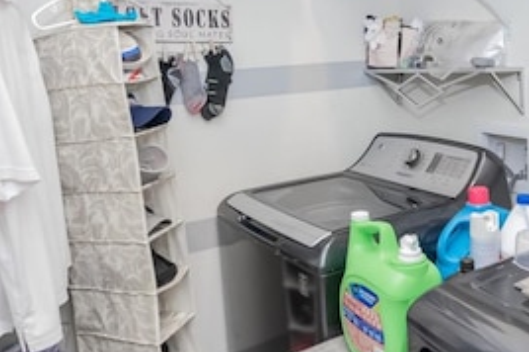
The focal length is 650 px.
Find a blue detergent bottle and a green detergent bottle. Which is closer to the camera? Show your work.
Blue detergent bottle: pixel (460, 230), depth ≈ 153.2 cm
Green detergent bottle: pixel (381, 295), depth ≈ 129.3 cm
Compare the depths: 129.3 < 153.2
Closer to the camera: green detergent bottle
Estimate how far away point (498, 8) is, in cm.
187.7
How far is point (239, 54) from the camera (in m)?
1.997
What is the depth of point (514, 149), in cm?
190.5
